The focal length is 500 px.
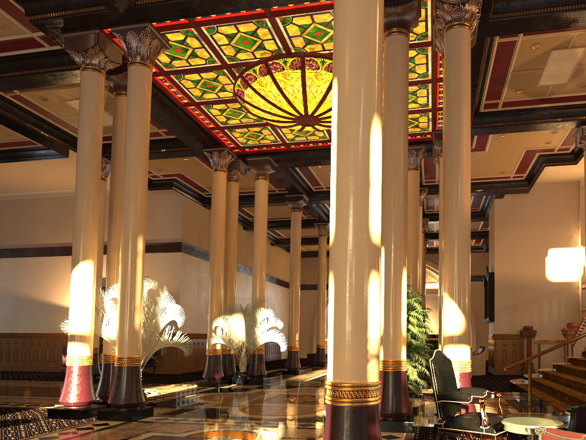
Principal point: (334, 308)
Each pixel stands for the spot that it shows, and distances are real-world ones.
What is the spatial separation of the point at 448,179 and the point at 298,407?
176 inches

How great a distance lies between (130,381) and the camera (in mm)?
7299

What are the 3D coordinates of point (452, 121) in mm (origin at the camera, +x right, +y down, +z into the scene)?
(1551, -2472, 6564)

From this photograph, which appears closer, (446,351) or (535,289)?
(446,351)

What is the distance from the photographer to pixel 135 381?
7354mm

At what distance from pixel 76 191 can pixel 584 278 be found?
14588 millimetres

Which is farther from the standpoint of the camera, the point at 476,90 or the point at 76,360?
the point at 476,90

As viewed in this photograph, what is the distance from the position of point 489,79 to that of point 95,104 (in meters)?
7.05

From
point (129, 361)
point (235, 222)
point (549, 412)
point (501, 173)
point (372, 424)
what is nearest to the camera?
point (372, 424)

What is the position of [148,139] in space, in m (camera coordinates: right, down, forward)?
(-2.87, -2.60, 7.66)

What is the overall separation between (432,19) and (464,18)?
4.35ft

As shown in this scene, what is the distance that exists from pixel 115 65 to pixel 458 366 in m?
7.22

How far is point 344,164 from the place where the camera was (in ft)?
10.7

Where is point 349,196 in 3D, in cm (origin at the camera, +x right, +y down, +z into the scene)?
(10, -73, 324)

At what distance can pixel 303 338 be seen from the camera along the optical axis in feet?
96.5

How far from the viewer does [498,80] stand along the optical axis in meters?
9.67

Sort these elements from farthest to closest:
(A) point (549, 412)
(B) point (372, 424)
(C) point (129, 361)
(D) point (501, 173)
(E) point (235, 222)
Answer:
(D) point (501, 173) → (E) point (235, 222) → (A) point (549, 412) → (C) point (129, 361) → (B) point (372, 424)

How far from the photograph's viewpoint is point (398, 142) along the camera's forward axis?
6.68 metres

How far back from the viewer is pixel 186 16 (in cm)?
730

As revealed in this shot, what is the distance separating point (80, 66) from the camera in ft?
25.5

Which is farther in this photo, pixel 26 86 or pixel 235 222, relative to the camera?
pixel 235 222

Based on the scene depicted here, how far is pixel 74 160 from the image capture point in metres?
14.5

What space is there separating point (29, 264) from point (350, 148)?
58.9 feet
